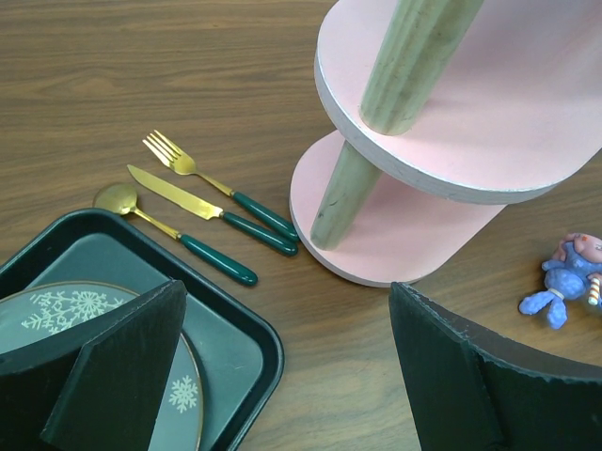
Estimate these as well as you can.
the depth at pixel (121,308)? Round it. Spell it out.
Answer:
Eleven centimetres
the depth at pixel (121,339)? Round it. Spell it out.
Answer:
Nine centimetres
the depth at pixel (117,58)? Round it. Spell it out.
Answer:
Forty-four centimetres
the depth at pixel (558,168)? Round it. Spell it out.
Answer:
Twenty centimetres
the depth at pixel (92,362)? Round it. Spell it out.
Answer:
Eight centimetres
